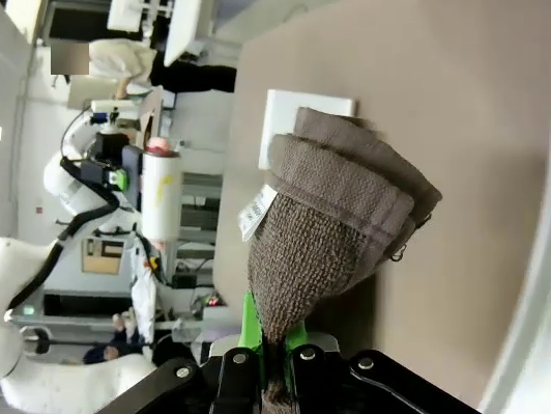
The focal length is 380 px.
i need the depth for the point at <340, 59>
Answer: 49.7 centimetres
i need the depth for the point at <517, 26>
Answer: 25.5 centimetres
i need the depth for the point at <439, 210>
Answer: 34.2 centimetres
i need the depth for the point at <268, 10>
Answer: 270.2 centimetres
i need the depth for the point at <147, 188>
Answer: 44.2 centimetres
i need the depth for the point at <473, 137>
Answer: 30.8 centimetres
